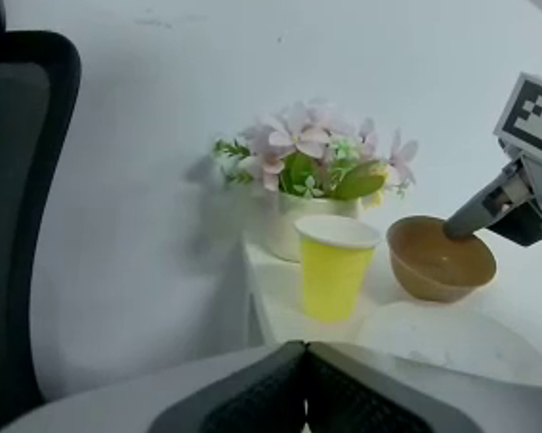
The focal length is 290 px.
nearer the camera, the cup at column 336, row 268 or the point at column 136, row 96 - The cup at column 336, row 268.
